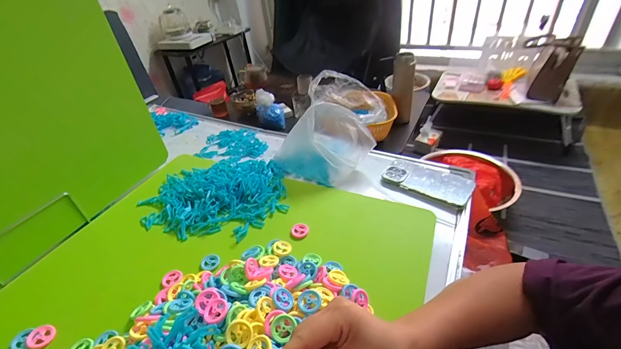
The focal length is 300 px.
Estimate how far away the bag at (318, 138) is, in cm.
63.3
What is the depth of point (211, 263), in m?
0.478
